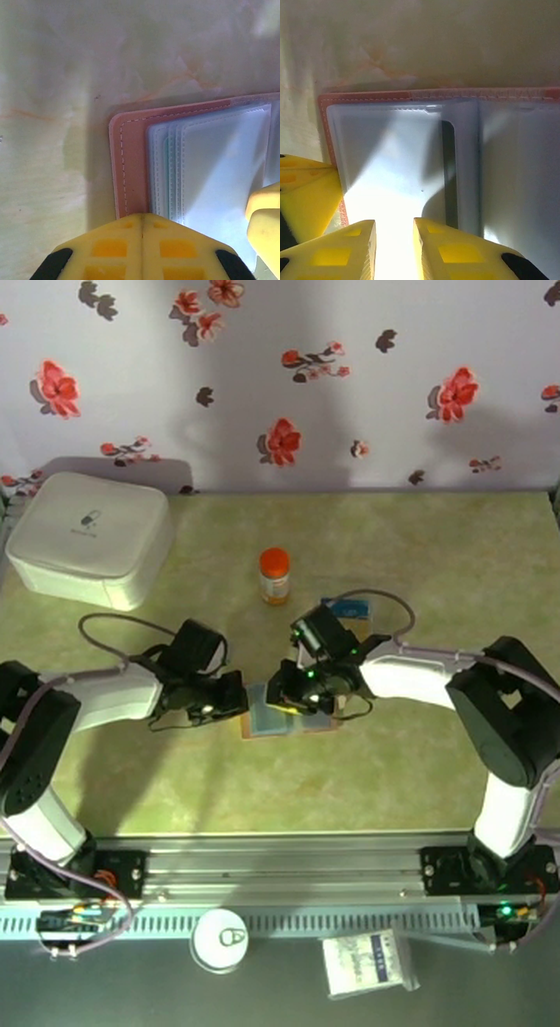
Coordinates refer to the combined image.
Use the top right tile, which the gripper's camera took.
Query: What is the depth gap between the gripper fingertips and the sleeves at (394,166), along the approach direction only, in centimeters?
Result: 1.7 cm
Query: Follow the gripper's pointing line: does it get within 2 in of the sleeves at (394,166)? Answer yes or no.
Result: yes
